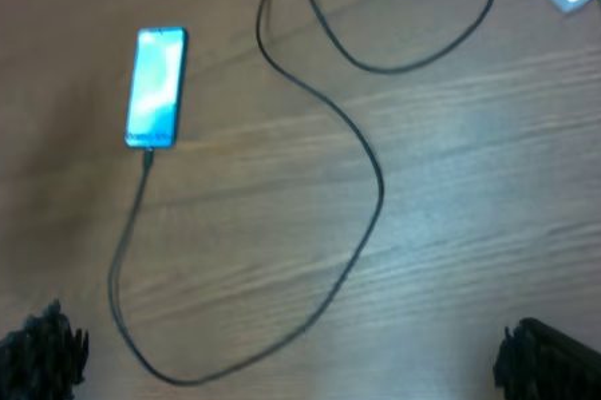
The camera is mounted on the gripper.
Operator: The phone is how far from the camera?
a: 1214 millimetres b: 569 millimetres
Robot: b: 569 millimetres
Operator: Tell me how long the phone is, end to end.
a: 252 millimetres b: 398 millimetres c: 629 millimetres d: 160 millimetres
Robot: d: 160 millimetres
